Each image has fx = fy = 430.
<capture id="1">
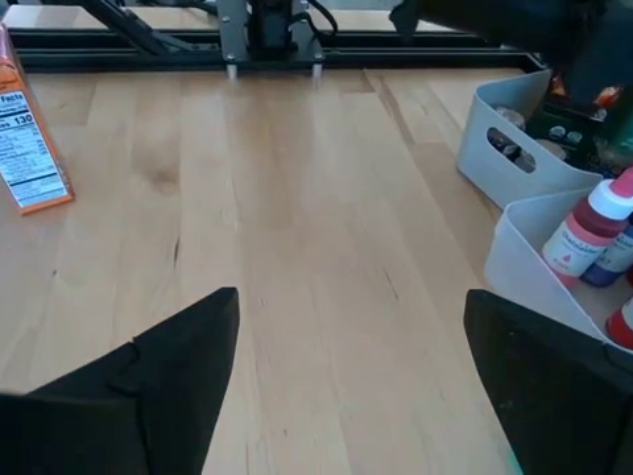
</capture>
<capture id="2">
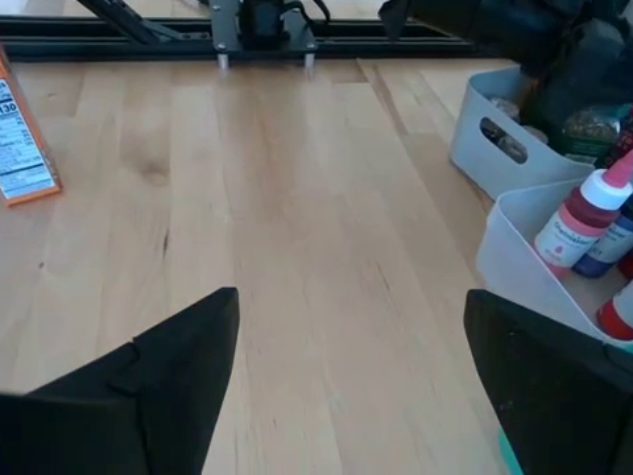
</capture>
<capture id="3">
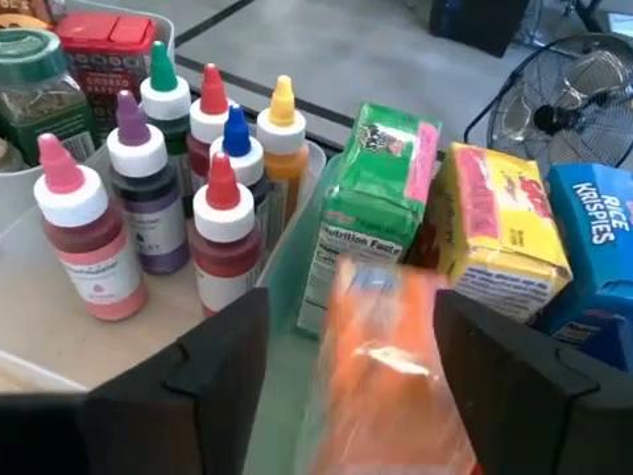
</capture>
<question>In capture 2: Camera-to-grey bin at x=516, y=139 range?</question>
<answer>About 359 mm.</answer>
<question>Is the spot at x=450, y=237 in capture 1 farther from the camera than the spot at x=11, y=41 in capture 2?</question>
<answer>Nope.</answer>
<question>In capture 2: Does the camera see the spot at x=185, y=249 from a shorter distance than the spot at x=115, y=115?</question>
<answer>Yep.</answer>
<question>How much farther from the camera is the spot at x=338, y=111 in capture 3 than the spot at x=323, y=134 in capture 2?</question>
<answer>1425 mm.</answer>
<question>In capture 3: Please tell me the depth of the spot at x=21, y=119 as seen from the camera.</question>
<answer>About 242 mm.</answer>
